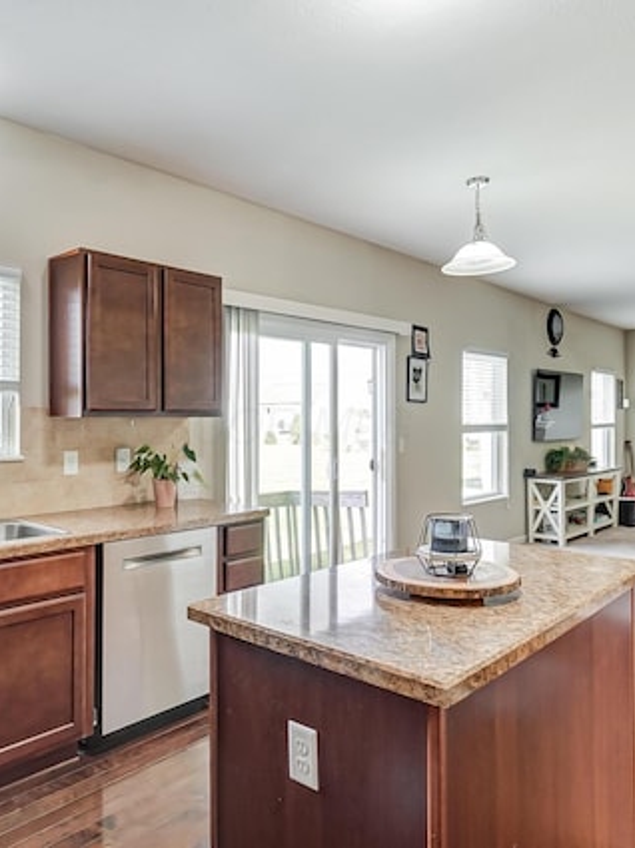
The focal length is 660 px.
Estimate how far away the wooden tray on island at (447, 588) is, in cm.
160.8
